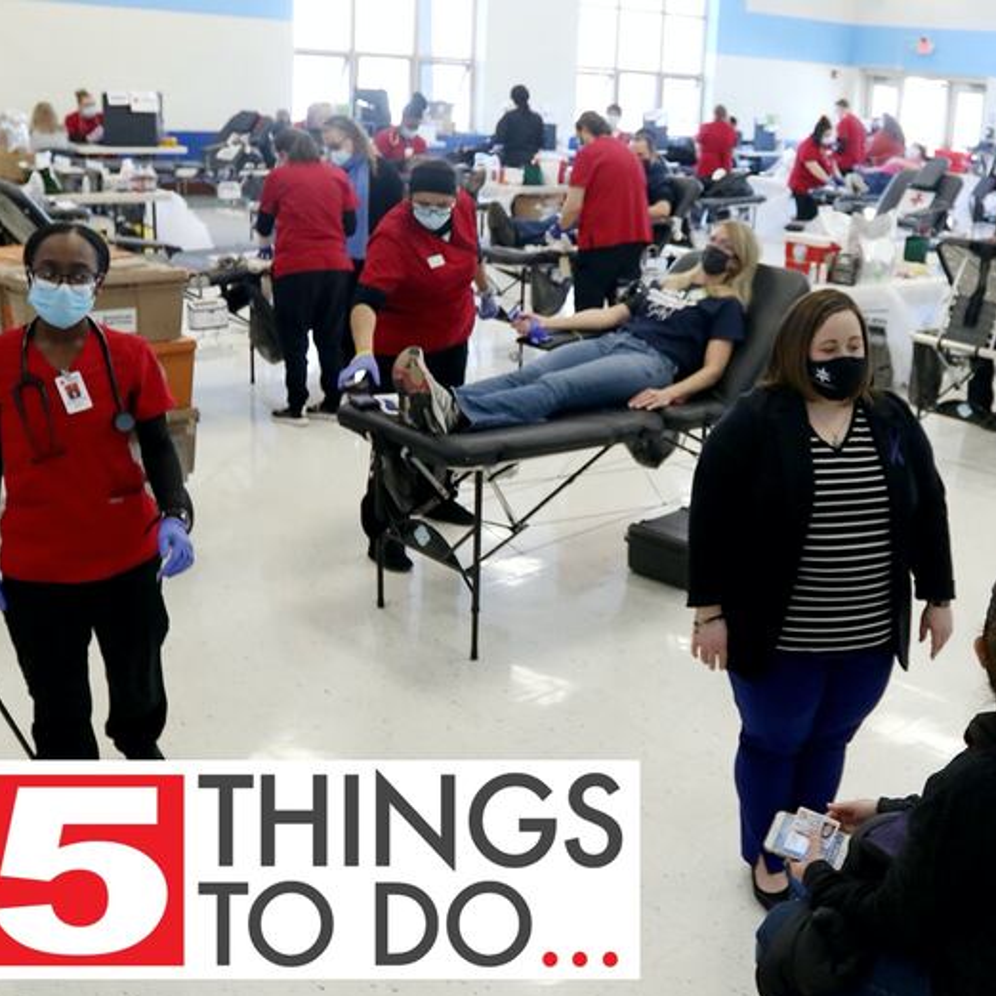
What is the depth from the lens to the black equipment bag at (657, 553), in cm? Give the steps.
Opposite edges: (681, 506), (681, 590)
True size parallel to the image plane ≈ 25.9 cm
Apparent size = 590 − 506 = 84 px
Focal length ≈ 1430 px
Depth = focal length × true size ÷ apparent size = 1430 × 25.9 ÷ 84 = 440.9 cm
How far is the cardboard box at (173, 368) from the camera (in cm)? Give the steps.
Opposite edges: (172, 339), (186, 408)
True size parallel to the image plane ≈ 23.3 cm
Apparent size = √((186 − 172)² + (408 − 339)²) = 70 px
Depth = focal length × true size ÷ apparent size = 1430 × 23.3 ÷ 70 = 476.0 cm
